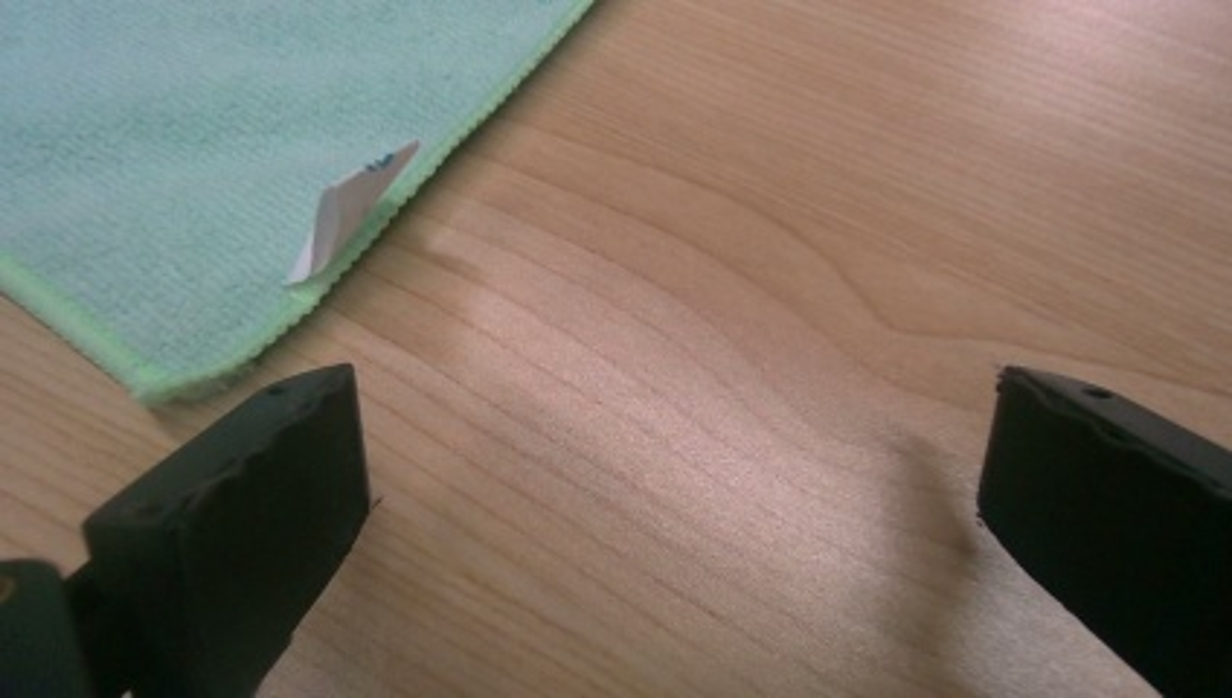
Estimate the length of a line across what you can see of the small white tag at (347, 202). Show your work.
Physical size ≈ 3.1 cm
Endpoints: (288, 279), (382, 157)
Apparent size = √((382 - 288)² + (279 - 157)²) = 154 px
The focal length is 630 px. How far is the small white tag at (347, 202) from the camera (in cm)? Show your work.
Depth = focal length × physical size / apparent size = 630 × 3.1 / 154 = 12.7 cm
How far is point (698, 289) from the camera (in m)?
0.121
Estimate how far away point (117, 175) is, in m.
0.141
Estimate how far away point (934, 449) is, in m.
0.106
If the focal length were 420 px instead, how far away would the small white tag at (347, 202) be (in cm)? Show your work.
Depth = focal length × physical size / apparent size = 420 × 3.1 / 154 = 8.5 cm
